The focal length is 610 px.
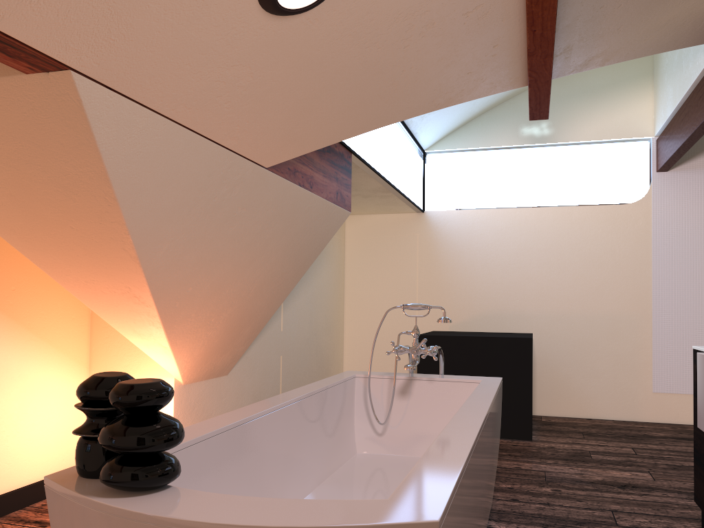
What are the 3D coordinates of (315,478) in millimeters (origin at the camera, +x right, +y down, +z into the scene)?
(-145, 753, 2408)

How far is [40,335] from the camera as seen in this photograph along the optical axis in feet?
10.1

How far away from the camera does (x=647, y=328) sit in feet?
17.5

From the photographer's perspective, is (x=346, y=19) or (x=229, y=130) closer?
(x=346, y=19)

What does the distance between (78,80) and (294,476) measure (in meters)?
1.49

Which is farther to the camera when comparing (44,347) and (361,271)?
(361,271)

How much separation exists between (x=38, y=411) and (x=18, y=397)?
15cm

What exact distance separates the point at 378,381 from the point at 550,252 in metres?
3.17

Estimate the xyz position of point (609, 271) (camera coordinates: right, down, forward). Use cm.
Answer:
(230, -15, 545)

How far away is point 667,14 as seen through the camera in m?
2.80

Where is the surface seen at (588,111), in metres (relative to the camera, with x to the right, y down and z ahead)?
(2.17, -1.62, 5.59)

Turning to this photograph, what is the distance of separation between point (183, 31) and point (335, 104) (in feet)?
2.71

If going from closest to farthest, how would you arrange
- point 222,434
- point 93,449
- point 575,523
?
point 93,449, point 222,434, point 575,523

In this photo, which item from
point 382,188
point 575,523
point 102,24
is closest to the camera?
point 102,24

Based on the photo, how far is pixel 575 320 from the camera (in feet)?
18.1

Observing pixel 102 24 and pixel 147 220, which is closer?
pixel 102 24

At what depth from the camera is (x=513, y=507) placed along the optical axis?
3077 millimetres

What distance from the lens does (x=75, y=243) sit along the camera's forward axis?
7.02ft

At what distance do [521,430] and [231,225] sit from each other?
3.00 m

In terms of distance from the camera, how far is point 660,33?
2.99 metres

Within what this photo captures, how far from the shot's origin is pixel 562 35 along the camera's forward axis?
256cm

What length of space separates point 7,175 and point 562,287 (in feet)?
15.6

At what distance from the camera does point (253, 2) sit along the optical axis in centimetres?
155
